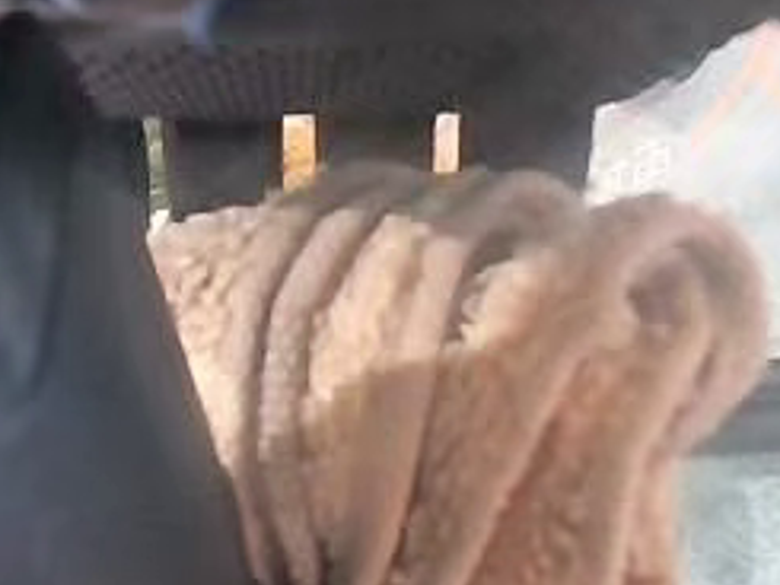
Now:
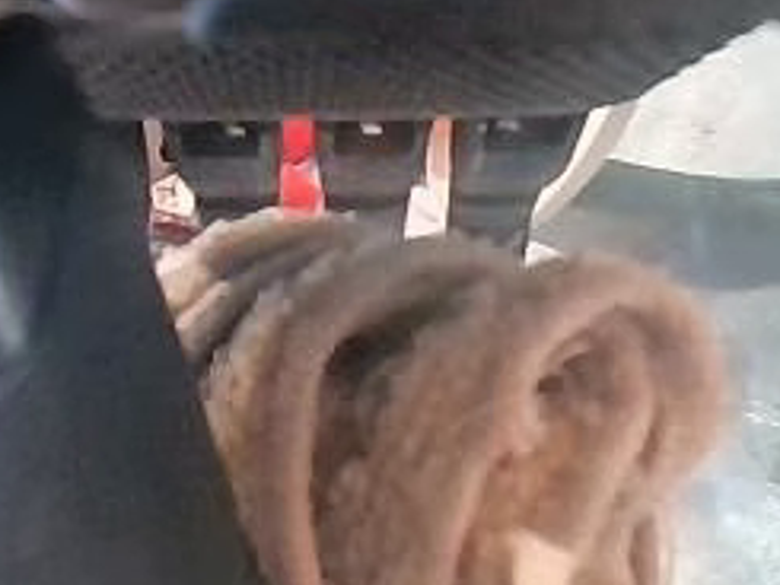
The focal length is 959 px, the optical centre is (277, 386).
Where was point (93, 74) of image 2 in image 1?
on the gripper
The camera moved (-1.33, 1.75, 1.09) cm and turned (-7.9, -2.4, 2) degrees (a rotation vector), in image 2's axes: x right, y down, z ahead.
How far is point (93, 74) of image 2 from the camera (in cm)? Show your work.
In image 1: it moves with the camera, so can't triangulate
Depth ≈ 6.6 cm
